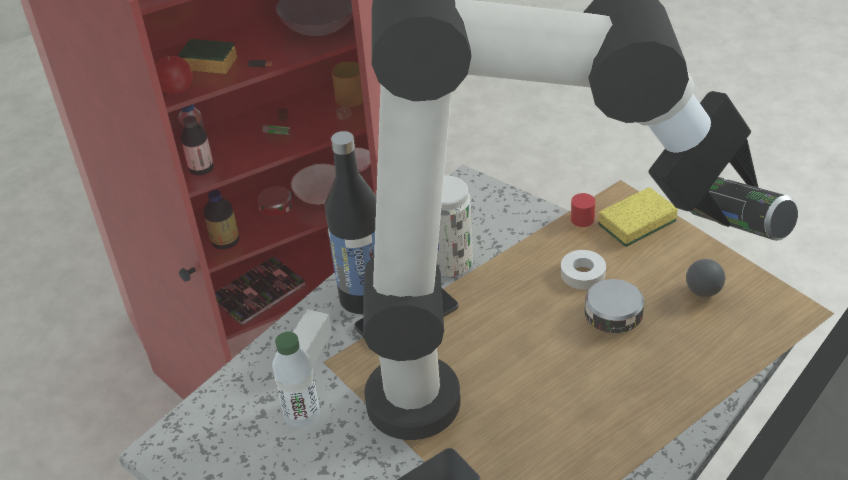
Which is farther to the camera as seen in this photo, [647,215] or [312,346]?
[647,215]

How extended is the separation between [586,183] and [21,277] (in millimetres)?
1590

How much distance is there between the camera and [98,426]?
261.9 cm

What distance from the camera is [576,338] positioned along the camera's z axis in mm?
1607

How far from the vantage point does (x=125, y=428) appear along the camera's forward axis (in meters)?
2.610

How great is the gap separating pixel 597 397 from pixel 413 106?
0.566 metres

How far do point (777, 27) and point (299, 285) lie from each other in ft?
6.275

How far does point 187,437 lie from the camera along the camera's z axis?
1516 millimetres

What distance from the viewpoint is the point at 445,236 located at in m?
1.657

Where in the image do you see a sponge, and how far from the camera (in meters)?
(637, 216), 1.756 meters

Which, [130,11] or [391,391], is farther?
[130,11]

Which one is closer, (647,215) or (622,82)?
(622,82)

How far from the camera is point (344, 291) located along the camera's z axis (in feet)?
5.418

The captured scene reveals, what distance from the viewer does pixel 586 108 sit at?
135.88 inches

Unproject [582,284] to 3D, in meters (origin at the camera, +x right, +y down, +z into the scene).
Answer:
(0.239, 0.067, 1.675)

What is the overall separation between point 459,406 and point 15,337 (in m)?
1.733

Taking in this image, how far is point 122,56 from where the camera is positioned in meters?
1.858

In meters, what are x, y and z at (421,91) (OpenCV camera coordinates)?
(-0.003, -0.151, 1.128)
